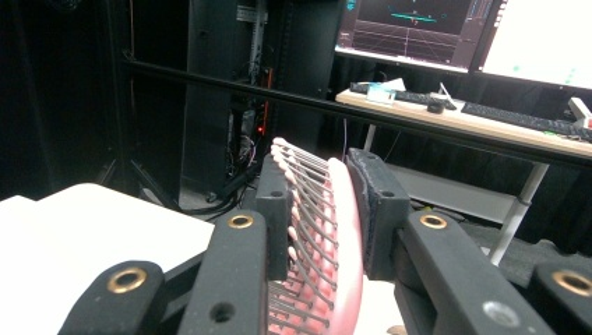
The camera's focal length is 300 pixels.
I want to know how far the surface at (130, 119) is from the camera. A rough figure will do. 133 cm
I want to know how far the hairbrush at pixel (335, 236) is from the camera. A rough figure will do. 9 cm
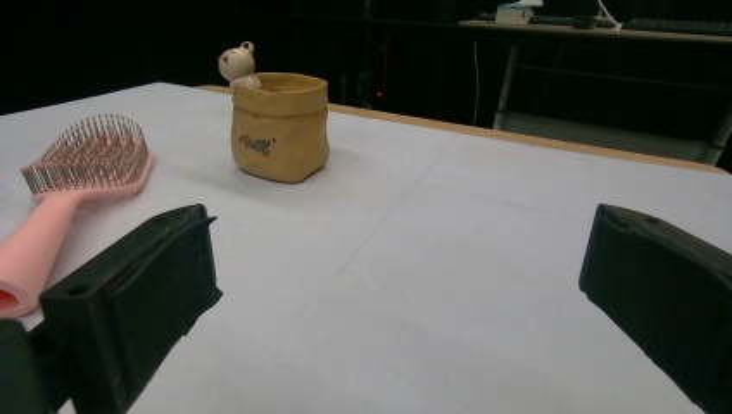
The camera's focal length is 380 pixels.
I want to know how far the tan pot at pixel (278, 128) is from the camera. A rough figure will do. 29 cm
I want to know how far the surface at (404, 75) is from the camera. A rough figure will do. 192 cm
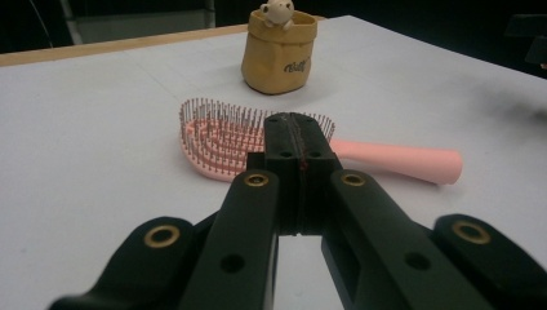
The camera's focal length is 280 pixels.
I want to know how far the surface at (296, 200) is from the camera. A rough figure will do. 9 cm
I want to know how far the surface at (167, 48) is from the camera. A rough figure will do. 40 cm
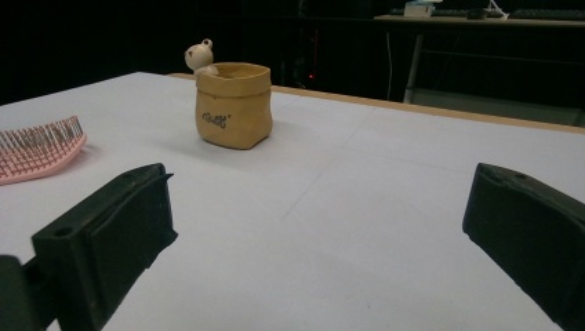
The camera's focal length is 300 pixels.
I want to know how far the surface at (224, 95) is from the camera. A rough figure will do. 29 cm
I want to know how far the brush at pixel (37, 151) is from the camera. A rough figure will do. 29 cm
